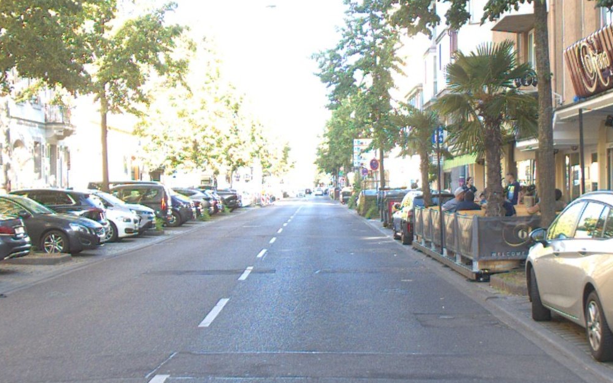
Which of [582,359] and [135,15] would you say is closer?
[582,359]

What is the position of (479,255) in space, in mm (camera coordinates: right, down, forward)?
(2898, 1015, 16539)

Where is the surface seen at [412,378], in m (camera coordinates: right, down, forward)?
(0.87, 1.45, 8.06)

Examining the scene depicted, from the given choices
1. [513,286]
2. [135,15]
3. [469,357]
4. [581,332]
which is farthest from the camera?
[135,15]

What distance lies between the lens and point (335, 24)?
5105cm

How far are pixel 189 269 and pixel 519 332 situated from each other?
32.3 ft

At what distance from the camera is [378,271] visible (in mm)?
18356

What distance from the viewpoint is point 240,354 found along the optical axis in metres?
9.08

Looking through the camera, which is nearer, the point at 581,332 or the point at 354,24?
the point at 581,332

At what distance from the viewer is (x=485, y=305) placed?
13.0 m

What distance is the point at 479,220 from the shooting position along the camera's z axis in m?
16.5

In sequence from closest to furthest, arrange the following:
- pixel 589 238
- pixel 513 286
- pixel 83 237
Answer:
pixel 589 238
pixel 513 286
pixel 83 237

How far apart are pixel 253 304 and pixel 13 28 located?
420 inches

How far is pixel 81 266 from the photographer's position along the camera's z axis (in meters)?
20.7

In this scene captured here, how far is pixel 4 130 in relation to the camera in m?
39.6

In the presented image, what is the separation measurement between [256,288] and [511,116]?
18.4 ft

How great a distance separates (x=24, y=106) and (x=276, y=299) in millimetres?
31064

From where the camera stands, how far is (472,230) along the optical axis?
16961 mm

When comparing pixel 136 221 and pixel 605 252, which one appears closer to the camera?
pixel 605 252

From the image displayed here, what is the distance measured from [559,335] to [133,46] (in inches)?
1023

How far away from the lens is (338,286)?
15.5 metres

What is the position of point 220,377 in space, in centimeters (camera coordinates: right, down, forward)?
(-69, 143, 807)

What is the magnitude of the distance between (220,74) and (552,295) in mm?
53700
